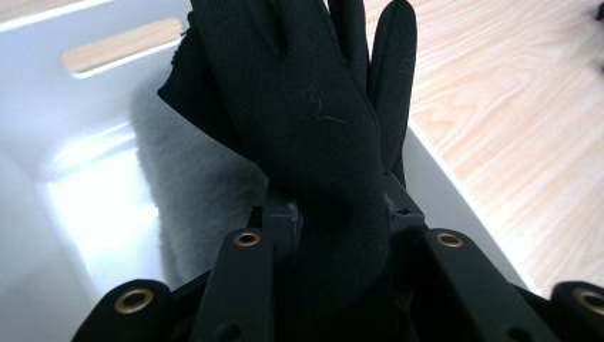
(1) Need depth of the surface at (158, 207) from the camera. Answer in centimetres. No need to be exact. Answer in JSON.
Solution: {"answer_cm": 22}
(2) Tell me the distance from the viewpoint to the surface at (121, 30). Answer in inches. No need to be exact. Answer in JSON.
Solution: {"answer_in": 7}
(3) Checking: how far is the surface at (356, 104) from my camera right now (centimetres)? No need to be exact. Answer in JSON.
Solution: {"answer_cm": 8}
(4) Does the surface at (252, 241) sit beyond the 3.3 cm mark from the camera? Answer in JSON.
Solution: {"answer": true}
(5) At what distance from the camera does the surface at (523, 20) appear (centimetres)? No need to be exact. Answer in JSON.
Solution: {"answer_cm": 38}
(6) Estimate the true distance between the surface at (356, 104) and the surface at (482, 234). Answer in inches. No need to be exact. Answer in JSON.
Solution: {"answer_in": 5}
